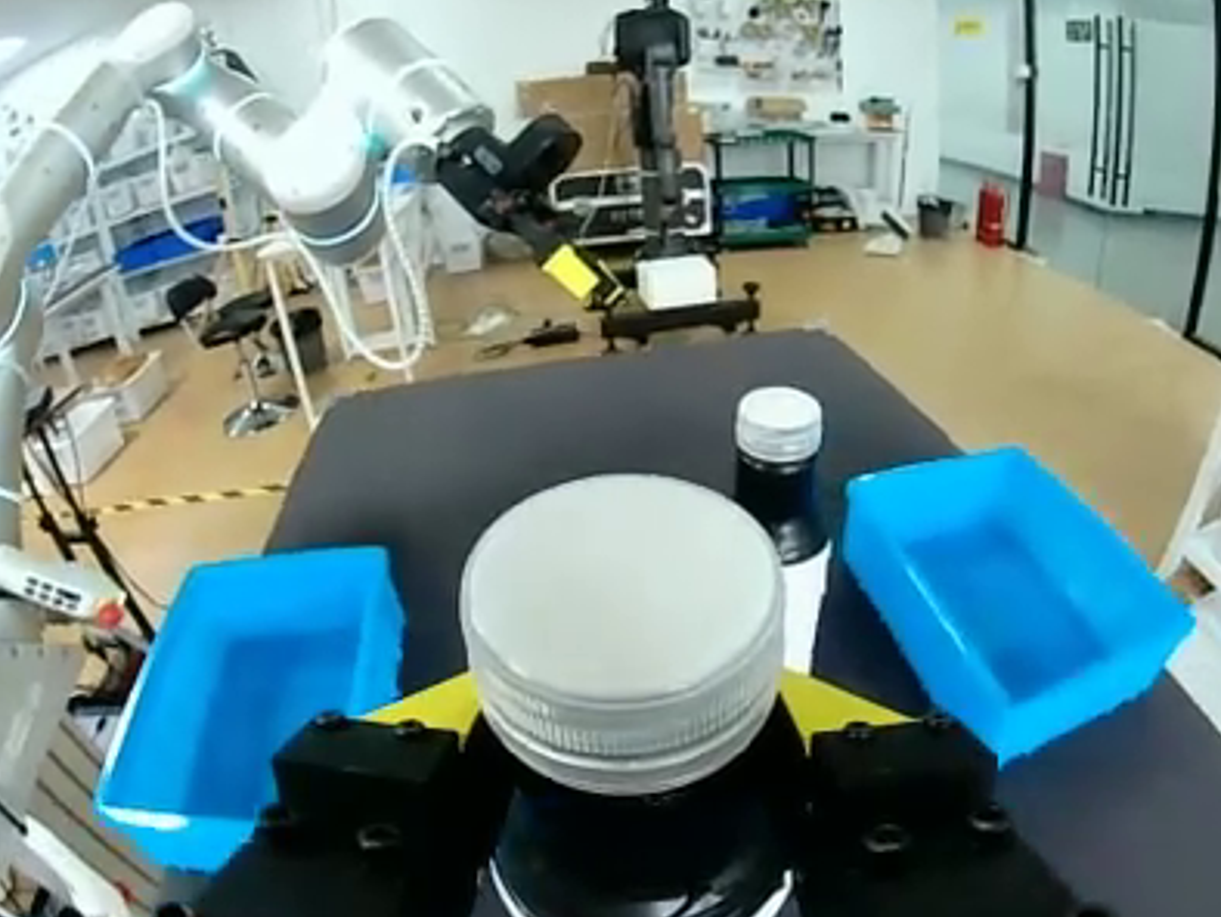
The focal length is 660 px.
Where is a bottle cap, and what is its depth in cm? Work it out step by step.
Location: (779, 422)
Edges: (736, 425), (819, 425)
Span in pixels = 819 - 736 = 83 px
Real span: about 3.8 cm
Depth = focal length * real span / span in pixels = 660 * 3.8 / 83 = 30.2 cm
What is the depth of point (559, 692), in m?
0.070
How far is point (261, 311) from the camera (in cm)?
229.2
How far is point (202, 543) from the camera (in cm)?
170.5
